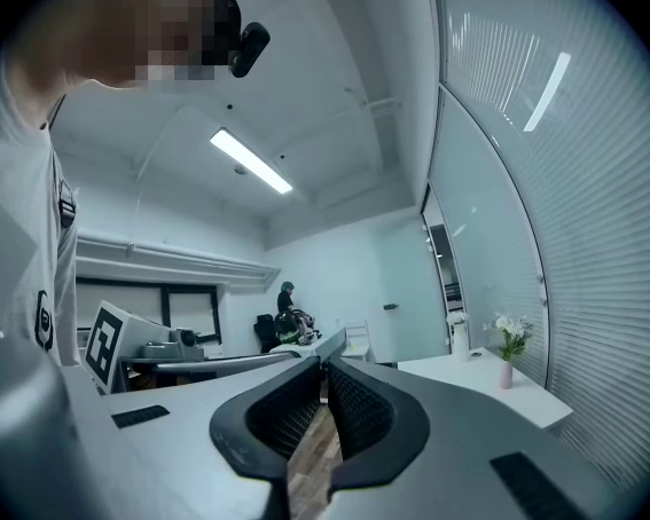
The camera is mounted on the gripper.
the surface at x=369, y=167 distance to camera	3.05 m
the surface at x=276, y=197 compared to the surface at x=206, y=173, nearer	the surface at x=206, y=173
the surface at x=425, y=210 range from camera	2.39 m
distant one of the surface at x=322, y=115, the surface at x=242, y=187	the surface at x=242, y=187
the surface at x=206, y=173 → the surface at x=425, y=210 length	3.40 m
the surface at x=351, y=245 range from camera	2.93 m
